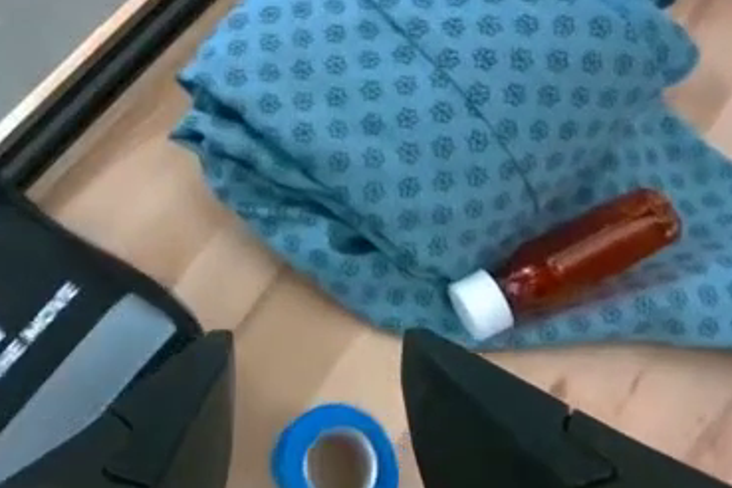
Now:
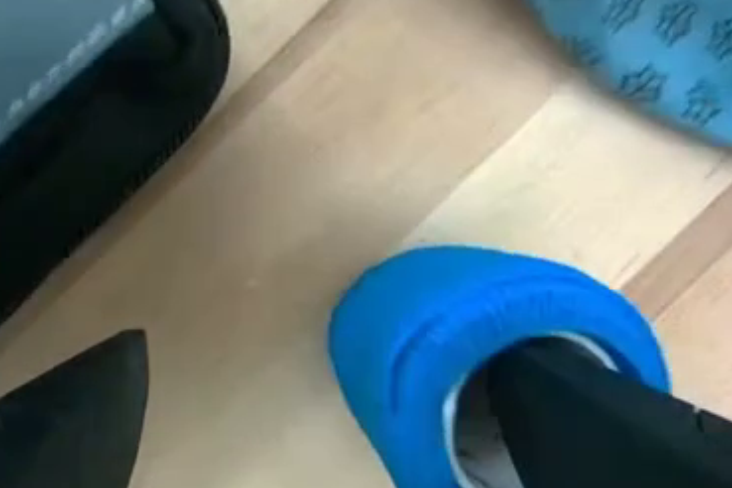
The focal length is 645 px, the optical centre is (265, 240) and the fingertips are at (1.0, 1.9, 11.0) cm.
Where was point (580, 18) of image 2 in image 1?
[353, 302]
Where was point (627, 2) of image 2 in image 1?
[368, 293]
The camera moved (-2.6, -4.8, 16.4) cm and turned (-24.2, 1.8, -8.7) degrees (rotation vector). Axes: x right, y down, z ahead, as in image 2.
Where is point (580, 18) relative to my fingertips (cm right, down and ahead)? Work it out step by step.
In image 1: (353, 302)
Lens distortion: small
With the camera's turn undone = (353, 302) rotated by (24.2, -1.8, 8.7) degrees = (347, 35)
Disparity in x = 347 − 580 = -233 px
Pixels from centre = 347 − 265 = 82 px
Depth = (focal length × move right − pixels from centre × move ahead) / disparity = (645 × (-2.6) − 82 × 16.4) / (-233) = (-1677 − 1344.8) / (-233) = -3021.8 / (-233) = 13.0 cm
Right of the camera = (x − centre x) × depth / focal length = (580 − 265) × 13.0 / 645 = 6.3 cm
Down from the camera = (y − centre y) × depth / focal length = (18 − 240) × 13.0 / 645 = -4.5 cm
From the fingertips = (right, down, depth) − fingertips = (6.3, -4.5, 13.0) − (1.0, 1.9, 11.0) = (5.3, -6.4, 2.0) cm
Between the fingers? no
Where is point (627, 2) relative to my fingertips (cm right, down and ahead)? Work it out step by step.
In image 1: (368, 293)
Lens distortion: small
With the camera's turn undone = (368, 293) rotated by (24.2, -1.8, 8.7) degrees = (364, 28)
Disparity in x = 364 − 627 = -263 px
Pixels from centre = 364 − 265 = 99 px
Depth = (focal length × move right − pixels from centre × move ahead) / disparity = (645 × (-2.6) − 99 × 16.4) / (-263) = (-1677 − 1623.6) / (-263) = -3300.6 / (-263) = 12.5 cm
Right of the camera = (x − centre x) × depth / focal length = (627 − 265) × 12.5 / 645 = 7.0 cm
Down from the camera = (y − centre y) × depth / focal length = (2 − 240) × 12.5 / 645 = -4.6 cm
From the fingertips = (right, down, depth) − fingertips = (7.0, -4.6, 12.5) − (1.0, 1.9, 11.0) = (6.0, -6.5, 1.5) cm
Between the fingers? no
